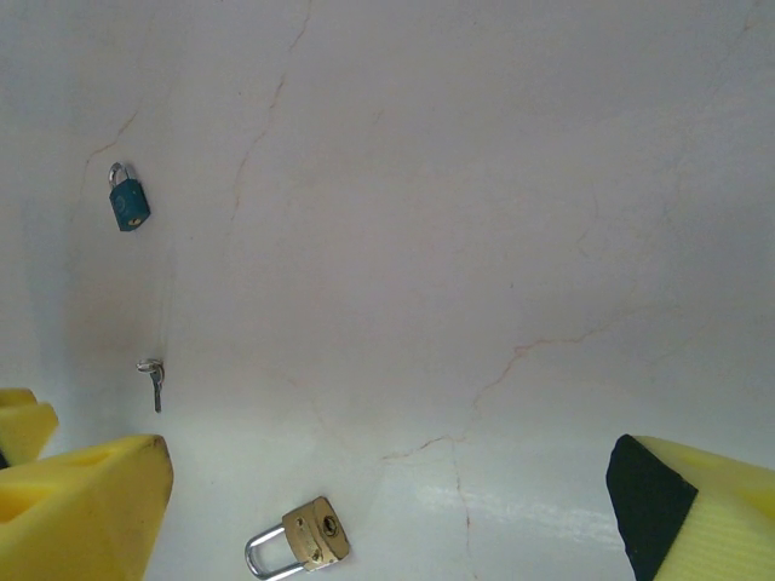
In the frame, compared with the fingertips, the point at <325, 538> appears lower.
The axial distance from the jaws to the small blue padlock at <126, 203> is 213 mm.
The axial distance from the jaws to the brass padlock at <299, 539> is 82 mm.
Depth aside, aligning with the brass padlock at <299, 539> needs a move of 44 mm to the left and 139 mm down.
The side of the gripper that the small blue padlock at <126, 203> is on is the left.
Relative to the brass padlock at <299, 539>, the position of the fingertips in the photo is higher.
